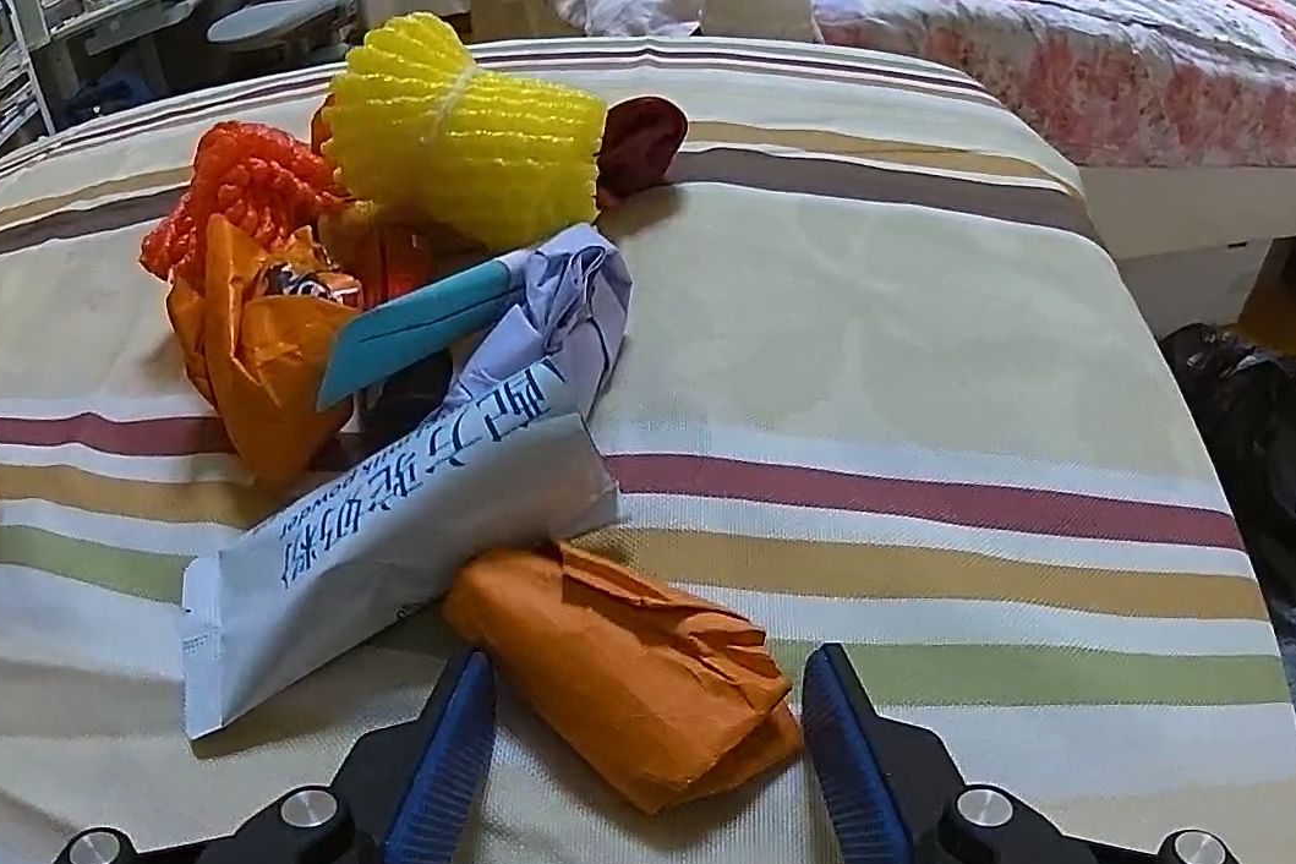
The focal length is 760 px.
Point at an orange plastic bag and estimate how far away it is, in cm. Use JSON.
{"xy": [665, 689], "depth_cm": 10.9}
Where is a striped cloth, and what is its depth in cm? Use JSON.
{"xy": [890, 419], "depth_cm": 16.8}
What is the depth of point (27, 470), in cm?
16.2
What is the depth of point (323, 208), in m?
0.190
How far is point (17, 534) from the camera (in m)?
0.147
